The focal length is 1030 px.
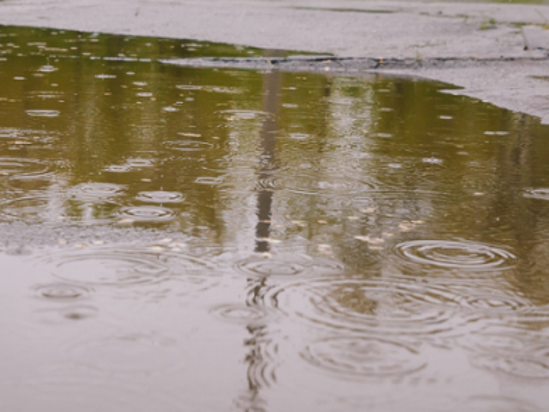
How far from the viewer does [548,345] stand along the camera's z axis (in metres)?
2.15

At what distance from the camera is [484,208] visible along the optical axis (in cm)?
328

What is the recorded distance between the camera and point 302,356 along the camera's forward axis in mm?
2008

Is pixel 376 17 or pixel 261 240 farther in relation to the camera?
pixel 376 17

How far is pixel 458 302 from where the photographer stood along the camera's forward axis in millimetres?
2374

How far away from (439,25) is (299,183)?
654cm

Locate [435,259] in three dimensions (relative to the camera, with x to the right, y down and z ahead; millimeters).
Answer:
(405, 133, 2707)

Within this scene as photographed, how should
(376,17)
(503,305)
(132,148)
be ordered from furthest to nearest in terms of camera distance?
(376,17)
(132,148)
(503,305)

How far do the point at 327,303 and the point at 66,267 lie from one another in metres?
0.64

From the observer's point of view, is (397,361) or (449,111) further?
(449,111)

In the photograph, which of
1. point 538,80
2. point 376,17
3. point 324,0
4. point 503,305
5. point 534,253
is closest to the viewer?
point 503,305

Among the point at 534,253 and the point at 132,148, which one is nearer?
the point at 534,253

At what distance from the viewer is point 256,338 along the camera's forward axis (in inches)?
82.1

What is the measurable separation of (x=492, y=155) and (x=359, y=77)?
250cm

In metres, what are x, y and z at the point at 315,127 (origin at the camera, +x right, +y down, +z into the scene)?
(0.18, -0.35, 4.64)

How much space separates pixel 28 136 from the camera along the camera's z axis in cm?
415

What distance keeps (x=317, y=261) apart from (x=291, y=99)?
2929 mm

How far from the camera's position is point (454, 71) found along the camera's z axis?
6.97 m

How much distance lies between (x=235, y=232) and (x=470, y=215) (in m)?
0.77

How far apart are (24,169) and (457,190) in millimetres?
1471

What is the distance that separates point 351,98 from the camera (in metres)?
5.62

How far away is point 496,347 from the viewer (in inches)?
83.6

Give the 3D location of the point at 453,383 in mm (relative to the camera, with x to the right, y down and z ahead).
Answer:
(319, 318, 1938)
